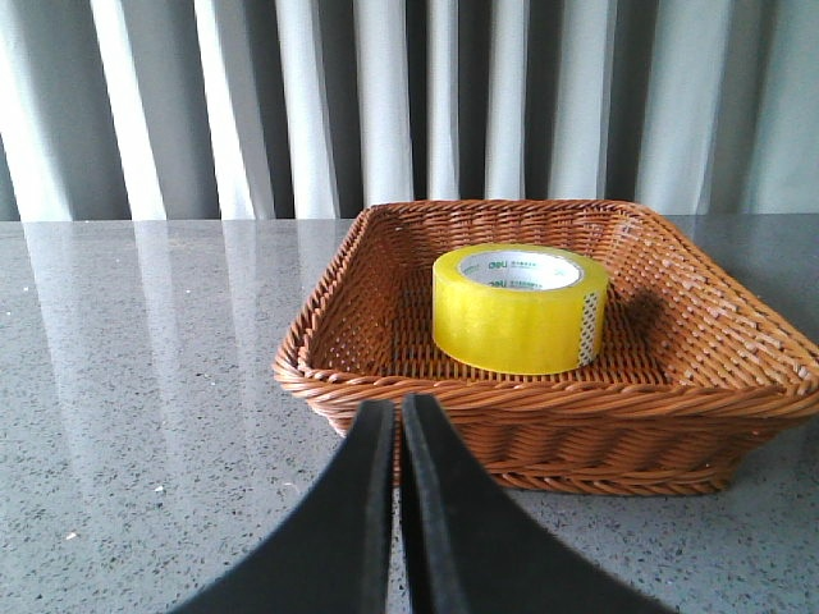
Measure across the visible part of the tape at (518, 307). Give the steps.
Physical size ≈ 10.5 cm
Opposite edges: (432, 305), (602, 313)
Apparent size = √((602 − 432)² + (313 − 305)²) = 170 px
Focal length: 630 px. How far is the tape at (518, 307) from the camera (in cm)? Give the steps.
Depth = focal length × physical size ÷ apparent size = 630 × 10.5 ÷ 170 = 38.9 cm
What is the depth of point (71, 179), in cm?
80.2
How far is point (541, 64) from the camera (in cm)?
73.2
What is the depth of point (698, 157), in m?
0.739
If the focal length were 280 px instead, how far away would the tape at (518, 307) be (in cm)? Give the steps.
Depth = focal length × physical size ÷ apparent size = 280 × 10.5 ÷ 170 = 17.3 cm
